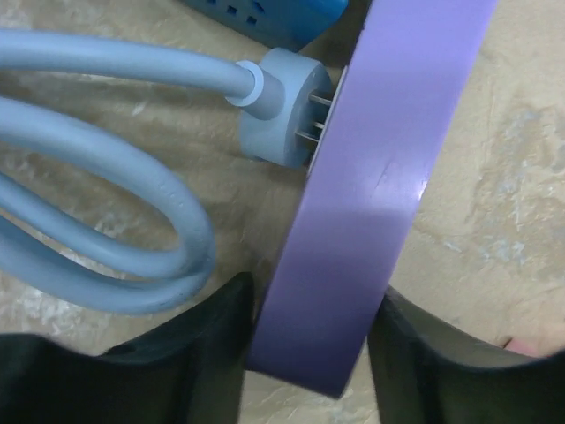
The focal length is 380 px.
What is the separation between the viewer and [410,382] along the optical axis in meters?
0.08

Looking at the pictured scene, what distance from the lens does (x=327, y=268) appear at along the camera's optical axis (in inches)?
3.94

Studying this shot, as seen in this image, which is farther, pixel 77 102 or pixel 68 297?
pixel 77 102

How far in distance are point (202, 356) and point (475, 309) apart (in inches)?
5.94

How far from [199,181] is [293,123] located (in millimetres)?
55

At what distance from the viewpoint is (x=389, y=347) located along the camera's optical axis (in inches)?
3.79

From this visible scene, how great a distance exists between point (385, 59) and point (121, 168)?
0.07 m

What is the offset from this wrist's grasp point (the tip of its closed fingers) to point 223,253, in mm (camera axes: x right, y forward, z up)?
(-33, 4, 12)

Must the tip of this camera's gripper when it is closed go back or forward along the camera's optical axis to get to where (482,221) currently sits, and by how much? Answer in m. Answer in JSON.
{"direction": "forward", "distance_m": 0.024}

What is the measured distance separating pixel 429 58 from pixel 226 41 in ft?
0.25

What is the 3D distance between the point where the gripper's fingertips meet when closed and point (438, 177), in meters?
0.07

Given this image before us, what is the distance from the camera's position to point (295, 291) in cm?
10.1

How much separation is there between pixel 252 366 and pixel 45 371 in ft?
0.24

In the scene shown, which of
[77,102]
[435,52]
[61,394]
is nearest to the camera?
[61,394]

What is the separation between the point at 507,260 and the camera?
17.8 centimetres

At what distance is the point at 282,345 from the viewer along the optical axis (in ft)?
0.34

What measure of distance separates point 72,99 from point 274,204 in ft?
0.25

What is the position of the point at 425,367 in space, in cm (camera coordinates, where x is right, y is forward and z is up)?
(2.6, 6.7, -2.8)

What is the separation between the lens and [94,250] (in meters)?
0.10

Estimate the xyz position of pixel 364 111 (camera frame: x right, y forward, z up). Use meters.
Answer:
(0.020, 0.094, 0.025)

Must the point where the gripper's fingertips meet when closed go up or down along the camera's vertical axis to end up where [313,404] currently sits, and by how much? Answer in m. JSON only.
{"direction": "down", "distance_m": 0.059}

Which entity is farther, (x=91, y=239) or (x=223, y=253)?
(x=223, y=253)

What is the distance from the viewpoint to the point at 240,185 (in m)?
0.15

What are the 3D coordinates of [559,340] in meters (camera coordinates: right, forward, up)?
(0.151, 0.195, -0.070)

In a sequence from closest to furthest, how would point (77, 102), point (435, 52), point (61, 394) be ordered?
point (61, 394) < point (435, 52) < point (77, 102)

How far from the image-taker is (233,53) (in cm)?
13.9

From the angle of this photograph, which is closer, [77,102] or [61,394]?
[61,394]
